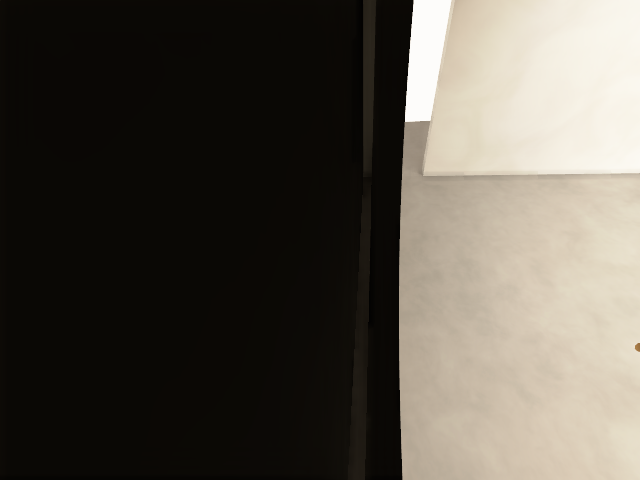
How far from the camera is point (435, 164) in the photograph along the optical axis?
200.3 cm

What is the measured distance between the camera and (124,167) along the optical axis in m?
0.070

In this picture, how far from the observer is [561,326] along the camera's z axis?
50.78 inches

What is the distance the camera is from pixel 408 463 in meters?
1.037

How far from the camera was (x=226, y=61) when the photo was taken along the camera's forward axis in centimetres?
11.7

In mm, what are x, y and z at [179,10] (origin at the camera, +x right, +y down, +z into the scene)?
(-42, -69, 88)

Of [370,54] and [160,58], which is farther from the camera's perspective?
[370,54]

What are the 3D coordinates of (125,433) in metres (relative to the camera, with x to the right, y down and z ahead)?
(-0.048, 0.047, 0.072)

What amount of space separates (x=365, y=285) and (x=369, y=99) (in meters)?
1.092

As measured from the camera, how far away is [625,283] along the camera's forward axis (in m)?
1.388

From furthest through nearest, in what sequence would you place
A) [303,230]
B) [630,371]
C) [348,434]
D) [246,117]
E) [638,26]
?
1. [638,26]
2. [630,371]
3. [348,434]
4. [303,230]
5. [246,117]

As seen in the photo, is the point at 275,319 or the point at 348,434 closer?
the point at 275,319

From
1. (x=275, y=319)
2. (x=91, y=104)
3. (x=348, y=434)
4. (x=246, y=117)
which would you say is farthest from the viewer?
(x=348, y=434)

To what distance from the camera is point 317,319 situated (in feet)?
1.116

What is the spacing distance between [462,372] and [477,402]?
114 millimetres

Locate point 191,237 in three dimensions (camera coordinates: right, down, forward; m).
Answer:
(-0.042, -0.001, 0.097)

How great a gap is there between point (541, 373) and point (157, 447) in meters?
1.518

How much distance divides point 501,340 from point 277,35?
1.484 metres

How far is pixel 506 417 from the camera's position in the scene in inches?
43.06

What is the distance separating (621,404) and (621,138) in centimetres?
151.3

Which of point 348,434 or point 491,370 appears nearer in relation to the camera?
point 348,434

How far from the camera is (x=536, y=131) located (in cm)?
175.0

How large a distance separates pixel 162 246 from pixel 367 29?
5.838 feet
